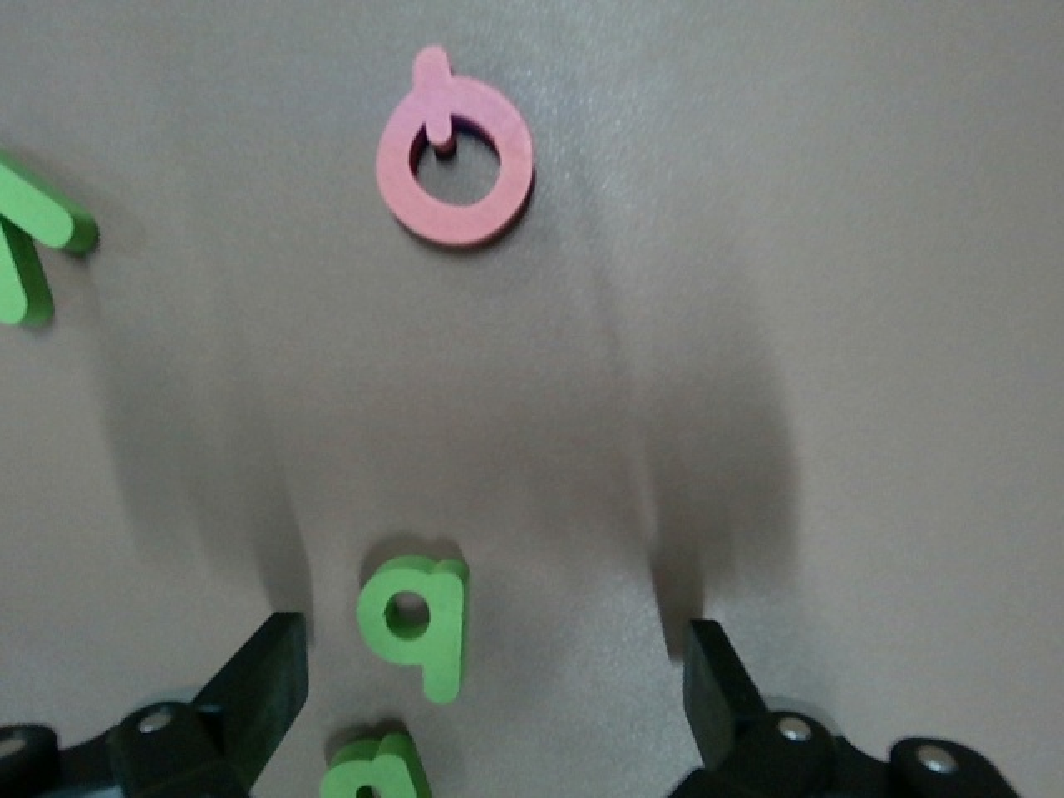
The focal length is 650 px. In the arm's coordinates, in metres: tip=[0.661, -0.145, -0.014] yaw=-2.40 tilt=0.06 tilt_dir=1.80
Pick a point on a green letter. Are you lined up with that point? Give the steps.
Green letter: at (418, 614)
Going straight down, the gripper lands at: (496, 649)
Gap right in the picture ≈ -0.018 m
Gap up in the picture ≈ 0.014 m
Picture right, in the arm's axes = (cos(yaw), sin(yaw)) = (cos(-2.40), sin(-2.40)) = (-0.737, -0.675)
Picture up, in the arm's axes = (-sin(yaw), cos(yaw)) = (0.675, -0.737)
Move = gap right · picture right + gap up · picture up = -0.018 · (-0.737, -0.675) + 0.014 · (0.675, -0.737) = (0.023, 0.002) m
Target = tip + move = (0.661, -0.145) + (0.023, 0.002) = (0.684, -0.143) m
Distance to move = √(0.023² + 0.002²) = 0.023 m
Lined up (within 0.02 m)? 0.023 ≥ 0.02, so no
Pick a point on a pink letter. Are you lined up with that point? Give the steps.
Pink letter: at (454, 160)
Going straight down, the gripper lands at: (496, 649)
Gap right in the picture ≈ -0.006 m
Gap up in the picture ≈ 0.118 m
Picture right, in the arm's axes = (cos(yaw), sin(yaw)) = (cos(-2.40), sin(-2.40)) = (-0.737, -0.675)
Picture up, in the arm's axes = (-sin(yaw), cos(yaw)) = (0.675, -0.737)
Move = gap right · picture right + gap up · picture up = -0.006 · (-0.737, -0.675) + 0.118 · (0.675, -0.737) = (0.084, -0.083) m
Target = tip + move = (0.661, -0.145) + (0.084, -0.083) = (0.745, -0.228) m
Distance to move = √(0.084² + (-0.083)²) = 0.118 m
Lined up (within 0.02 m)? 0.118 ≥ 0.02, so no
